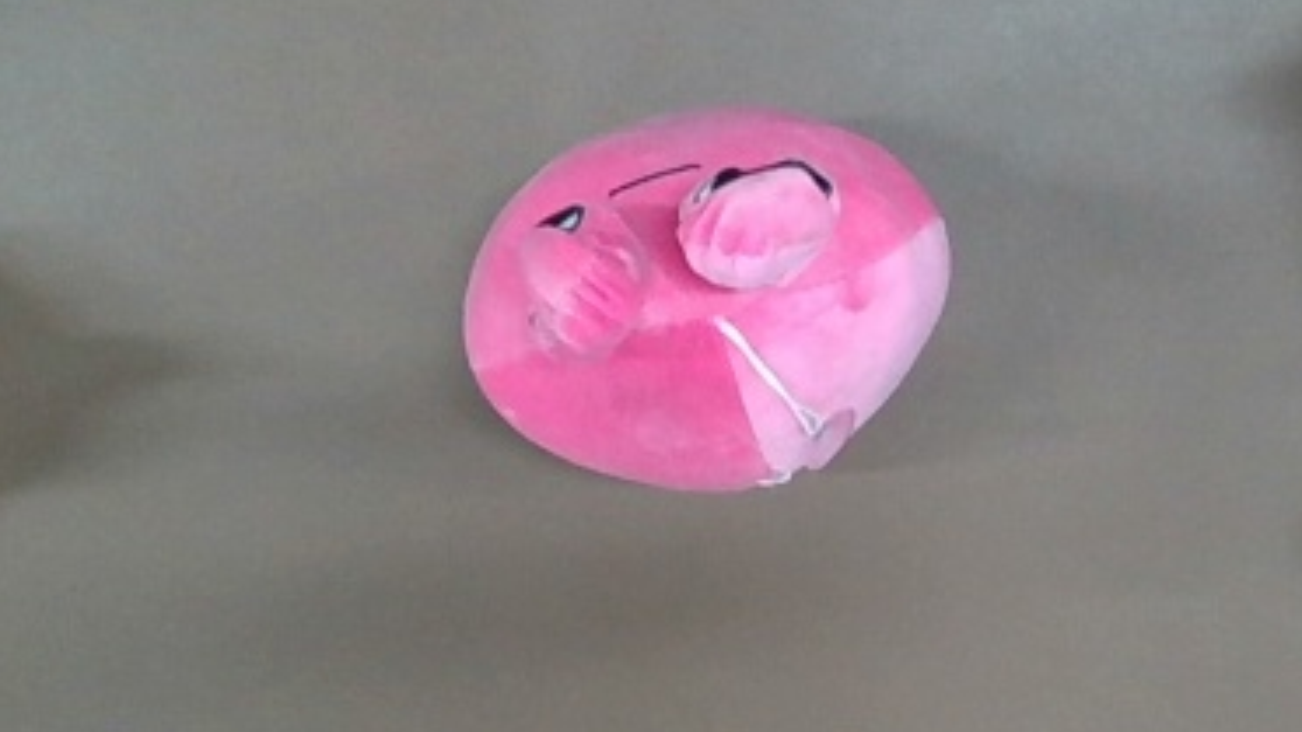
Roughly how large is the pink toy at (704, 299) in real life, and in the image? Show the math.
True size ~ 17.9 cm
Edges: (467, 299), (943, 299)
Size in pixels = 943 - 467 = 476 px
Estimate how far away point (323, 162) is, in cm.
60.3
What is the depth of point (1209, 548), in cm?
62.6
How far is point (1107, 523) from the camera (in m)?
0.625
